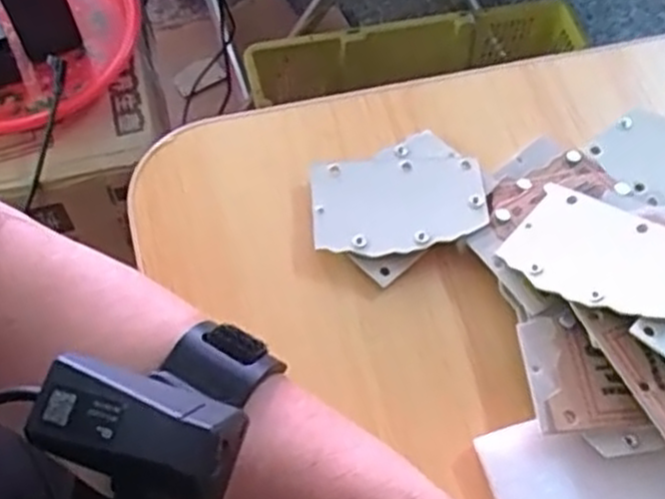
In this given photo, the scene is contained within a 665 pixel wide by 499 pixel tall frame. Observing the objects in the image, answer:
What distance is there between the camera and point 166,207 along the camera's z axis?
0.40 m

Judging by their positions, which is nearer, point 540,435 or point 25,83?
point 540,435

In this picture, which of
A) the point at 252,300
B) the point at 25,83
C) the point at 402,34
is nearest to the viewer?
the point at 252,300

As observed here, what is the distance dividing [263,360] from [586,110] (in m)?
0.24

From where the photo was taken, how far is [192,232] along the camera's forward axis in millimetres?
394

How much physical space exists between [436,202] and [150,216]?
0.481 ft

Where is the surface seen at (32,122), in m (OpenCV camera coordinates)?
(-0.273, -0.115, 0.699)

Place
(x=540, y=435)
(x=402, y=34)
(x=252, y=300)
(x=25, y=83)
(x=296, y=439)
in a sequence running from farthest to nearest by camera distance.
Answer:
(x=402, y=34) → (x=25, y=83) → (x=252, y=300) → (x=540, y=435) → (x=296, y=439)

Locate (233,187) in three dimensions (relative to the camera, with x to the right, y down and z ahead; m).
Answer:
(-0.051, -0.032, 0.402)

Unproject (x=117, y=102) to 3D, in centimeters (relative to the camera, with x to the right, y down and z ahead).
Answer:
(-19.9, -13.6, 71.2)

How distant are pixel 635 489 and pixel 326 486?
139 millimetres

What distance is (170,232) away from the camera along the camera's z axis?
39.5 centimetres

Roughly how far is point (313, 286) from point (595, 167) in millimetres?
162

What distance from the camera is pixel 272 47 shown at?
1.08 metres

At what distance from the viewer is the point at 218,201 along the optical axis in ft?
1.31

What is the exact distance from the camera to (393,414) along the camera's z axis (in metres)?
0.35

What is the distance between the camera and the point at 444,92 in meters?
0.44

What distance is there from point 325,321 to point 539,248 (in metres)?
0.11

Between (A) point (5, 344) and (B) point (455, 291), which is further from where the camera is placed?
(B) point (455, 291)

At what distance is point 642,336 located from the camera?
0.33 metres

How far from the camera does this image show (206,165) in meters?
0.41

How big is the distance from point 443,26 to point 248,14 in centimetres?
48.2

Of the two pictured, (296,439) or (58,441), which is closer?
(58,441)
